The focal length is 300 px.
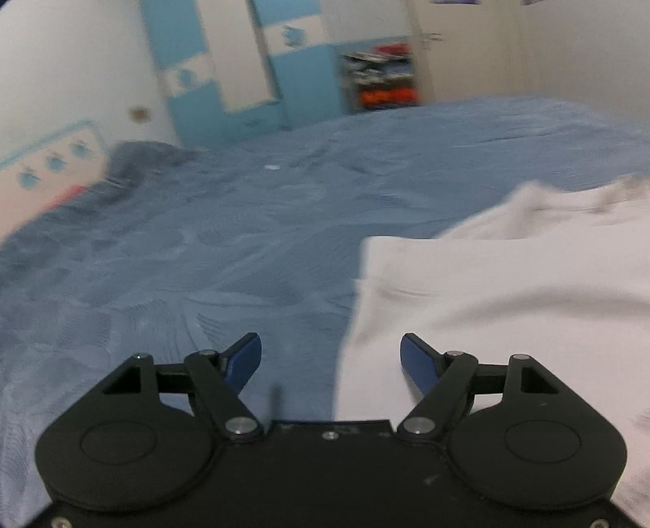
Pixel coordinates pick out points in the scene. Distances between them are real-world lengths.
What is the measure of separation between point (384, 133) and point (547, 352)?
58.2 centimetres

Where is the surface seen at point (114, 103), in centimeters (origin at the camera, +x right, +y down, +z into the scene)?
(-117.0, -89.2, 114.6)

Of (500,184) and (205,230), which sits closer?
(500,184)

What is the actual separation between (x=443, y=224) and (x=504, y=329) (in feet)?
0.43

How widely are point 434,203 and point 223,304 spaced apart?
0.727ft

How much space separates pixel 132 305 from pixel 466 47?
2505mm

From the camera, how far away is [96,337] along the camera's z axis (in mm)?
249

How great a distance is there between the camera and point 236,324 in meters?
0.22

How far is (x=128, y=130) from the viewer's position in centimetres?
128.4

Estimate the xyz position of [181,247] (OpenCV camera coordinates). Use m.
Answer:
(-0.200, -0.028, 0.373)

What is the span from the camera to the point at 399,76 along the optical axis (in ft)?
5.67

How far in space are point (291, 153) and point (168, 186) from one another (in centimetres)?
36.0

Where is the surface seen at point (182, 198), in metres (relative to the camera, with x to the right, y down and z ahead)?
(-0.321, -0.151, 0.587)

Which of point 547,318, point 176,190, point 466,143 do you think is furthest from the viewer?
point 176,190

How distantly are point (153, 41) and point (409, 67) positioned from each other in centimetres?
175.0

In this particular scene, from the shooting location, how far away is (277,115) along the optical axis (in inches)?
64.95

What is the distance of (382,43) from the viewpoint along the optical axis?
1724 mm

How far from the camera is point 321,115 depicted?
1655 mm

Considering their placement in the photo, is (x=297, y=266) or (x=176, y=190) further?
(x=176, y=190)

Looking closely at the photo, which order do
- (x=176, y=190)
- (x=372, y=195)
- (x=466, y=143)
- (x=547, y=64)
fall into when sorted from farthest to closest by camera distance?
(x=547, y=64) → (x=176, y=190) → (x=466, y=143) → (x=372, y=195)

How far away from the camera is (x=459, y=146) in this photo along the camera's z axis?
43.0 cm

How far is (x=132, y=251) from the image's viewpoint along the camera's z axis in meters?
0.42

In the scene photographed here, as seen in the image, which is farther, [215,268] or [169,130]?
[169,130]
